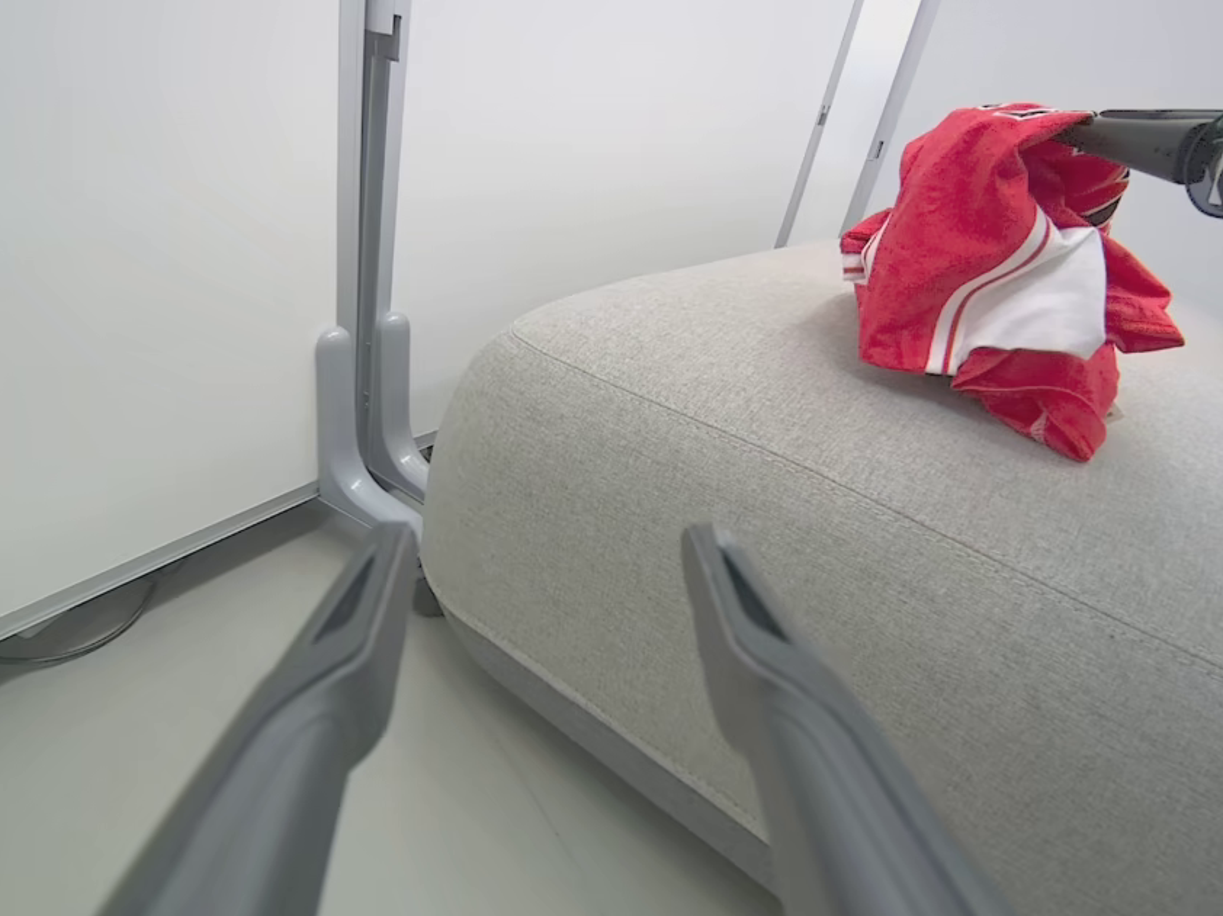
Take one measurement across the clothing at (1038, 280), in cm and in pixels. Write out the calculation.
Real size ≈ 15.4 cm
Opposite edges: (902, 184), (1139, 352)
Apparent size = √((1139 - 902)² + (352 - 184)²) = 291 px
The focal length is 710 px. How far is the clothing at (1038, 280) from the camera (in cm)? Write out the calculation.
Distance from the camera = focal length × real size / apparent size = 710 × 15.4 / 291 = 37.6 cm
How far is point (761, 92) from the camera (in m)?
1.130
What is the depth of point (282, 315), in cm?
61.3
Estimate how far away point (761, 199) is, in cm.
132.9
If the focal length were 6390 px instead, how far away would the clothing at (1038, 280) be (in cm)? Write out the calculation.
Distance from the camera = focal length × real size / apparent size = 6390 × 15.4 / 291 = 338.2 cm
